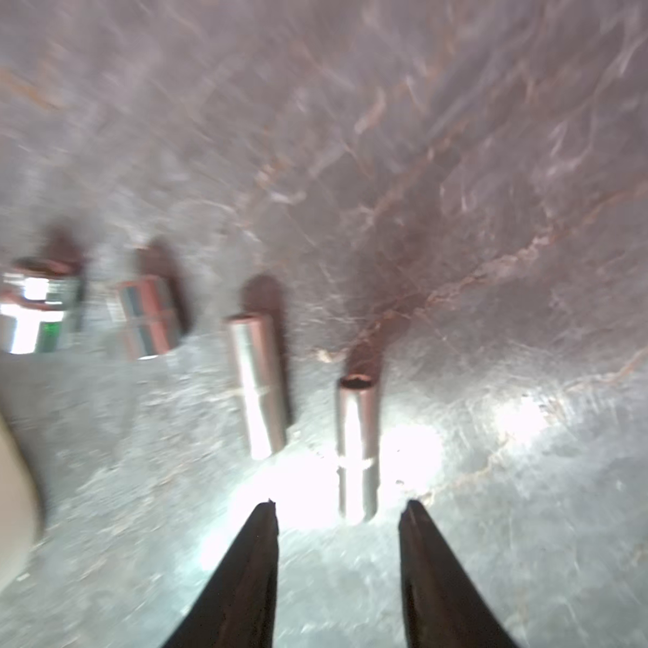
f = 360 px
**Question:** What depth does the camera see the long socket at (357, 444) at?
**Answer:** 12.6 cm

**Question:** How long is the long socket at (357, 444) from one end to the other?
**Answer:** 5.1 cm

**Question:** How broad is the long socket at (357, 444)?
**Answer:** 1.5 cm

